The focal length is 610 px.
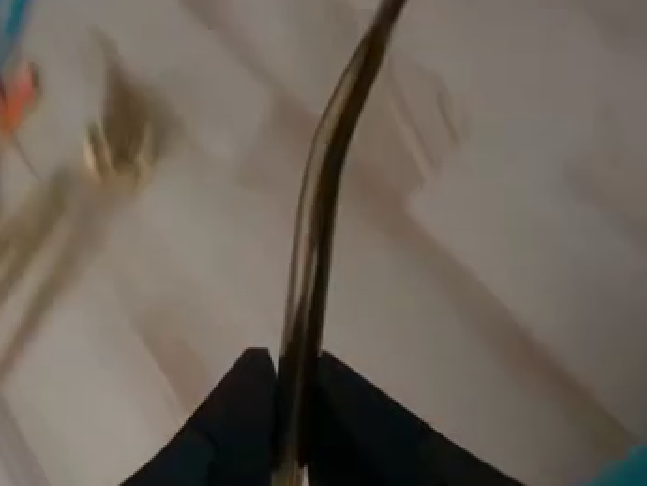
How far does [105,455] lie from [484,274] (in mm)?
216

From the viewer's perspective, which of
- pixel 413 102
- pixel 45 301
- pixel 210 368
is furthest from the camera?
pixel 45 301

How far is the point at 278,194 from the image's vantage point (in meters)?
0.280

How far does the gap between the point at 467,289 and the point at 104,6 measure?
25.3cm

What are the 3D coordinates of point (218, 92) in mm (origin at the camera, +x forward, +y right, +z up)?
(298, -52, 73)

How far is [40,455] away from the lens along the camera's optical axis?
0.331 meters

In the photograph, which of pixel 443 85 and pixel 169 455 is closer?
pixel 169 455

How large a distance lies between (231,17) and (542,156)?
0.525 ft

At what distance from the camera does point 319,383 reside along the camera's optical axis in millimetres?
91

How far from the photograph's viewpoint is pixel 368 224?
0.261 meters

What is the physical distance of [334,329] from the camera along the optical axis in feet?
0.863

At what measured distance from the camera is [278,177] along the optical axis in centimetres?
28.1

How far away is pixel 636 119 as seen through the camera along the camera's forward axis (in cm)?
22.6

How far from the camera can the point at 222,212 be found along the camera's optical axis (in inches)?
11.50

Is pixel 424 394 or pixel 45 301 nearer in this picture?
pixel 424 394

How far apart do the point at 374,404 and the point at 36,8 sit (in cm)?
37.4

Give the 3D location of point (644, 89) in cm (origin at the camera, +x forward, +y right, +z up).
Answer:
(22.5, 10.8, 5.2)
